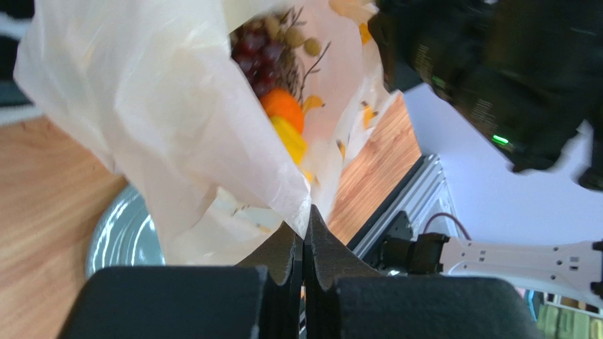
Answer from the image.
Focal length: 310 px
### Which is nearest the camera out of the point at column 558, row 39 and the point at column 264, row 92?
point at column 558, row 39

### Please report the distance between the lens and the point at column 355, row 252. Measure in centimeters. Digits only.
56.0

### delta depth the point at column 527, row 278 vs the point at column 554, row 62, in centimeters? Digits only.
24.9

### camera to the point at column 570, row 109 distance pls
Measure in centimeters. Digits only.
13.8

